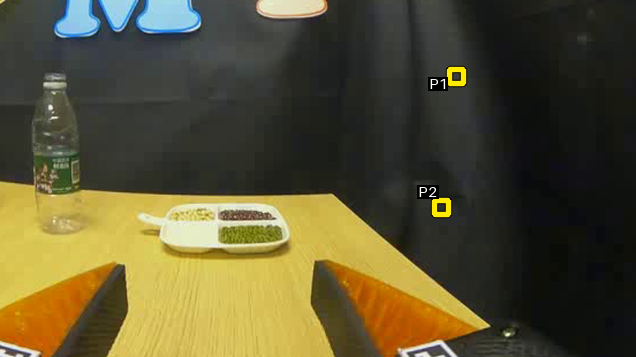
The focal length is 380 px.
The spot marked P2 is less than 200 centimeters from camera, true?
Yes.
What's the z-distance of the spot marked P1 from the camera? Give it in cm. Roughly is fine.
72
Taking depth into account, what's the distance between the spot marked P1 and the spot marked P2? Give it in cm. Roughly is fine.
31
